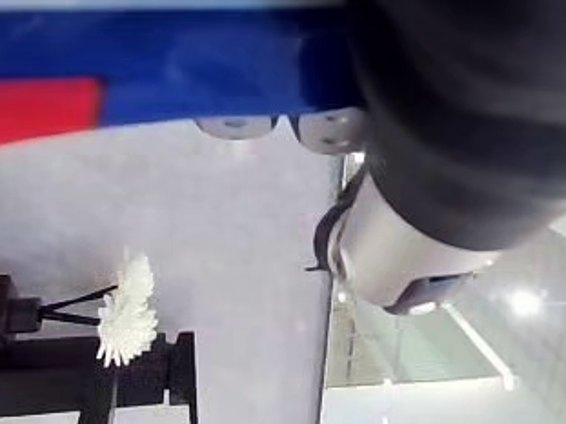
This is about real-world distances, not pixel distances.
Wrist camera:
A straight line from pixel (139, 79) to pixel (486, 237) would be 6 cm long.
In camera coordinates, pixel (430, 97) has a depth of 7 cm.
The scene depth at pixel (492, 130) is 6 cm.
Straight-line distance, pixel (290, 317) to pixel (492, 130): 45 cm.
